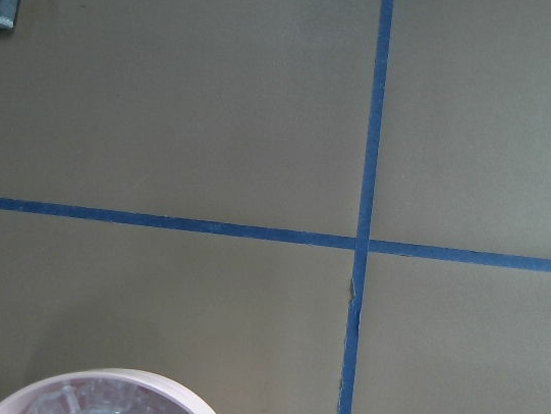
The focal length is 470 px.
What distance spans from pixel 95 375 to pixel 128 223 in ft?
0.459

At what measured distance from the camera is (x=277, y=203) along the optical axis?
1.276 ft

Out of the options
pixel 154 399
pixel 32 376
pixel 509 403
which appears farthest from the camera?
pixel 32 376

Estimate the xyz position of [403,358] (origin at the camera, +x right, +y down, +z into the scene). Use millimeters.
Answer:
(102, 120, 374)

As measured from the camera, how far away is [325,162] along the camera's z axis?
0.388 m

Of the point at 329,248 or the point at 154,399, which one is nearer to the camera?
the point at 154,399

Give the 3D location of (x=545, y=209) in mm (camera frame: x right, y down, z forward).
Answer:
(215, 2, 372)

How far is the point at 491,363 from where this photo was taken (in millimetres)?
369

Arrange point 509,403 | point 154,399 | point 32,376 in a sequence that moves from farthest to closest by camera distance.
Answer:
point 32,376 → point 509,403 → point 154,399

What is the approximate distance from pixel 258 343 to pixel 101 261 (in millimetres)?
147

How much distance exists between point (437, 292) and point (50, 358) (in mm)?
321

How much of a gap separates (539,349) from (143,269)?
323 millimetres

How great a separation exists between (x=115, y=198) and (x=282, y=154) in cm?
14.6

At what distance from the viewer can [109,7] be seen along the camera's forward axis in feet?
1.351

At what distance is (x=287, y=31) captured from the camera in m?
0.398

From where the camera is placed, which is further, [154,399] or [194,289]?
[194,289]

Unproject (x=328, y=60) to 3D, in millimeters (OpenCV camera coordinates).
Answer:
(45, -123, 393)

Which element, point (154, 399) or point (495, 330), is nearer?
point (154, 399)

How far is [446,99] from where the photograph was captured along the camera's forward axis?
1.259ft

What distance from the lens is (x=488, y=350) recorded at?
37.0 centimetres

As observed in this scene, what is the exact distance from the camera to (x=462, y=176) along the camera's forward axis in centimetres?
37.9

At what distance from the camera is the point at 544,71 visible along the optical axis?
379mm

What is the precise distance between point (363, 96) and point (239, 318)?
209 mm
